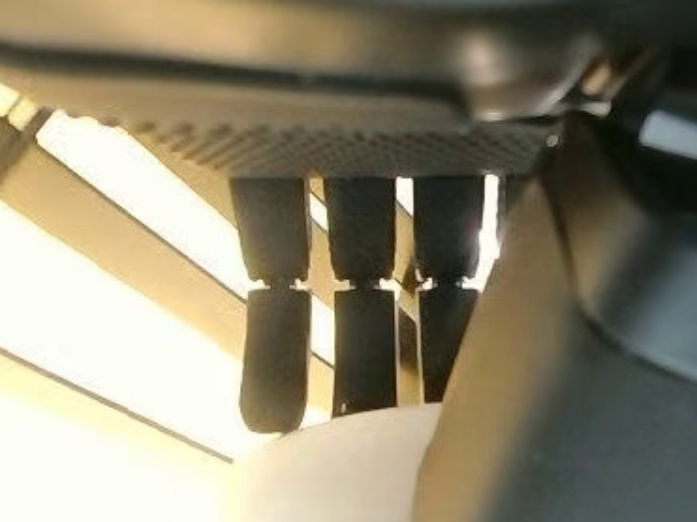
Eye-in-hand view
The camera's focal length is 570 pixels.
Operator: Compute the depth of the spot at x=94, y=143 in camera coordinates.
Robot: About 60 centimeters
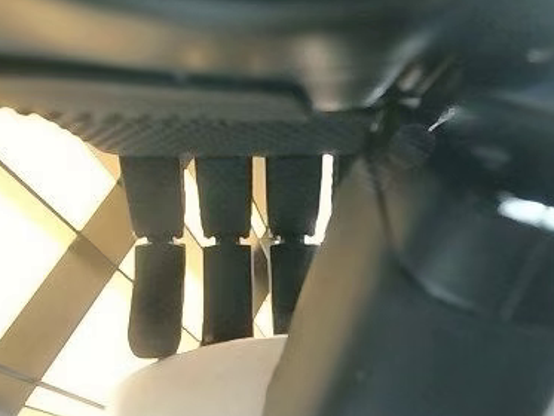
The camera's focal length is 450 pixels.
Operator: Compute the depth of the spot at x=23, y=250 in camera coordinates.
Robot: About 76 centimeters
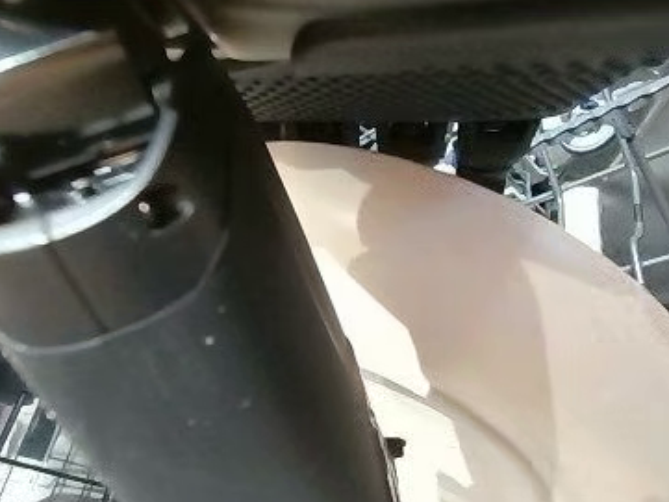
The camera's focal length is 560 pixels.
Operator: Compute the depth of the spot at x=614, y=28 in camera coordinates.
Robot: About 6 centimeters
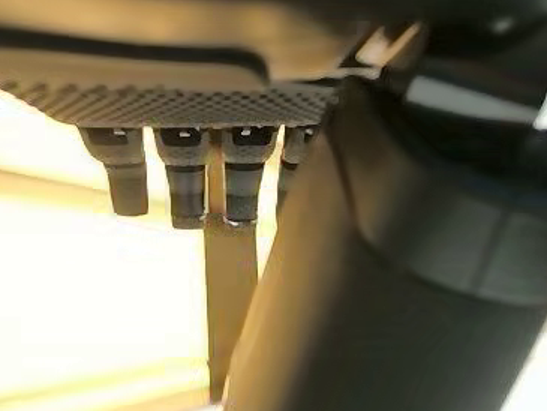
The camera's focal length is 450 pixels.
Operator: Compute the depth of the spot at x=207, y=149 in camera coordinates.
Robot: About 14 centimeters
